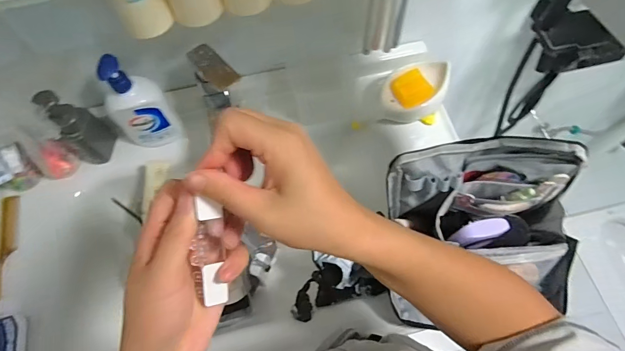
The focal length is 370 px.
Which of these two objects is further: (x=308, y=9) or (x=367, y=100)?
(x=367, y=100)

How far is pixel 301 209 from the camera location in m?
0.220

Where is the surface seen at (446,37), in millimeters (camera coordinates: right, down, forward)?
(290, -298, 801)

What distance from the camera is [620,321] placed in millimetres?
1327

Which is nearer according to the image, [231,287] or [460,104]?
[231,287]

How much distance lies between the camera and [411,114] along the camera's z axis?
0.671 meters

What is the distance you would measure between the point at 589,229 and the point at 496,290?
5.497 ft

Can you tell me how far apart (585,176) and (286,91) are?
1544mm

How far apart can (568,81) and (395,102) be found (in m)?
1.118

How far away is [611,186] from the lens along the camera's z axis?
5.094 ft

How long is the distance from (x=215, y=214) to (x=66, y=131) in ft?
1.557

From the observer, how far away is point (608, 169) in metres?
1.528

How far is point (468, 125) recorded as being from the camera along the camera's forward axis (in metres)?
1.114

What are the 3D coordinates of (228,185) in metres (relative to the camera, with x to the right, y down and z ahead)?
(-0.049, 0.006, 0.218)

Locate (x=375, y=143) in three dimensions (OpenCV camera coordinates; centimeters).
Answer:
(11.9, -6.1, 69.3)

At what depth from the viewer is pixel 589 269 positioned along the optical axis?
1.429 metres

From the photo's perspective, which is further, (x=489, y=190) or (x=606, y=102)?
(x=606, y=102)

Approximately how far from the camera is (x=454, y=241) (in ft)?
1.634

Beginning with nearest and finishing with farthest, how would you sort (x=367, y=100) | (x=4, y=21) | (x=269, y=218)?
(x=269, y=218) < (x=4, y=21) < (x=367, y=100)

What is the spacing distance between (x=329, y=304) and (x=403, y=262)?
0.356 meters

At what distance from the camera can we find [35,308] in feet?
1.823

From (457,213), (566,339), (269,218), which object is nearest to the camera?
(269,218)

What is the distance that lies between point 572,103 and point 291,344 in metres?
1.477
